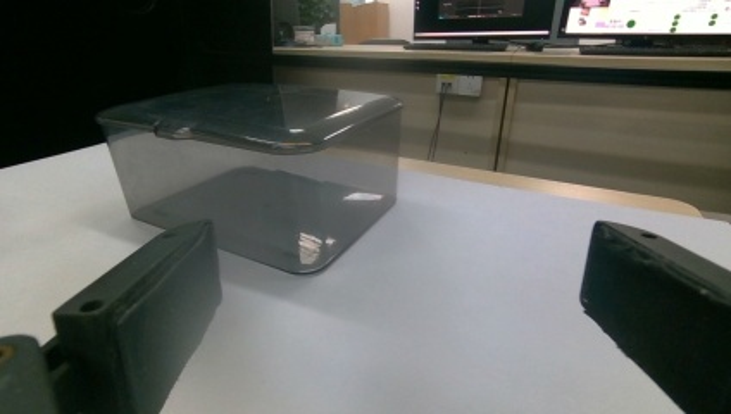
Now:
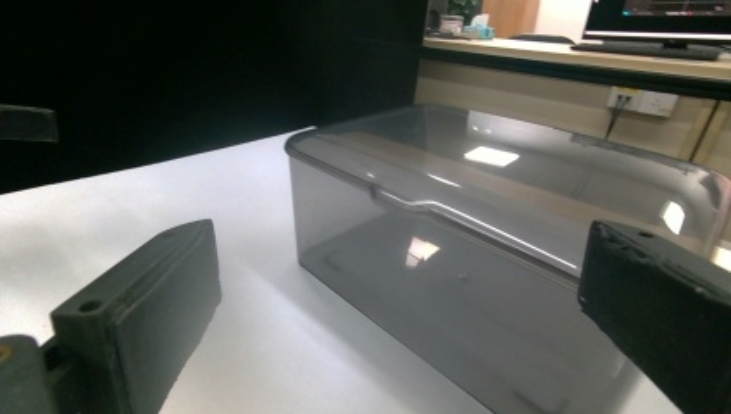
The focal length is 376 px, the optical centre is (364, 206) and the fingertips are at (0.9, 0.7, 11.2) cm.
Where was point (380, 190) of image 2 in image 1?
[160, 129]
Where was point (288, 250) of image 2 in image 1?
[124, 212]
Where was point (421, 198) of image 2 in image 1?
[185, 126]
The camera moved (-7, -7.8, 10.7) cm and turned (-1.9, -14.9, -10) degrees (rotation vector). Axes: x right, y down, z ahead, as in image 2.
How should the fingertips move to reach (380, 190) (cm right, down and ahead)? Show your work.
In image 1: (160, 129)
Lens distortion: small
Without the rotation = (160, 129) rotated by (1.9, 14.9, 10) degrees = (287, 100)
Parallax in x = 287 - 380 = -93 px
Pixels from centre = 287 - 364 = -77 px
Depth = (focal length × move right - pixels from centre × move ahead) / parallax = (376 × (-7) - (-77) × 10.7) / (-93) = (-2632 - (-823.9)) / (-93) = -1808.1 / (-93) = 19.4 cm
Right of the camera = (x - centre x) × depth / focal length = (380 - 364) × 19.4 / 376 = 0.8 cm
Down from the camera = (y - centre y) × depth / focal length = (190 - 206) × 19.4 / 376 = -0.8 cm
From the fingertips = (right, down, depth) - fingertips = (0.8, -0.8, 19.4) - (0.9, 0.7, 11.2) = (-0.1, -1.5, 8.2) cm
Between the fingers? no
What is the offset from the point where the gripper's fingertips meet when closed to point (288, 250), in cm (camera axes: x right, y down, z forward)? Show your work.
In image 1: (124, 212)
Lens distortion: small
Without the rotation = (124, 212) rotated by (1.9, 14.9, 10) degrees = (247, 170)
Parallax in y = 170 - 250 = -80 px
Pixels from centre = 170 - 206 = -36 px
Depth = (focal length × move down - pixels from centre × move ahead) / parallax = (376 × (-7.8) - (-36) × 10.7) / (-80) = (-2932.8 - (-385.2)) / (-80) = -2547.6 / (-80) = 31.8 cm
Right of the camera = (x - centre x) × depth / focal length = (288 - 364) × 31.8 / 376 = -6.4 cm
Down from the camera = (y - centre y) × depth / focal length = (250 - 206) × 31.8 / 376 = 3.7 cm
From the fingertips = (right, down, depth) - fingertips = (-6.4, 3.7, 31.8) - (0.9, 0.7, 11.2) = (-7.3, 3.0, 20.6) cm
Between the fingers? no
